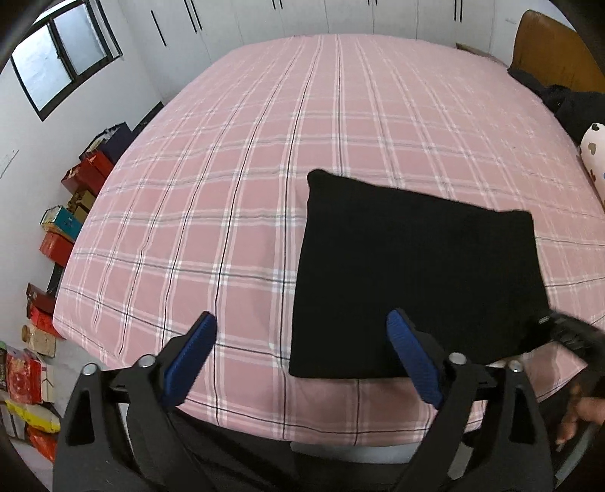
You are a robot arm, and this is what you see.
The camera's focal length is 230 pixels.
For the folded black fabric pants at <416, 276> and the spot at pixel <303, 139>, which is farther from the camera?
The spot at pixel <303, 139>
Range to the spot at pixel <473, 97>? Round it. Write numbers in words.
Forty-eight centimetres
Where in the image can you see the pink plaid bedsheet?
<264, 151>
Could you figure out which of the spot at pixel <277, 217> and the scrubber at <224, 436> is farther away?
No scrubber visible
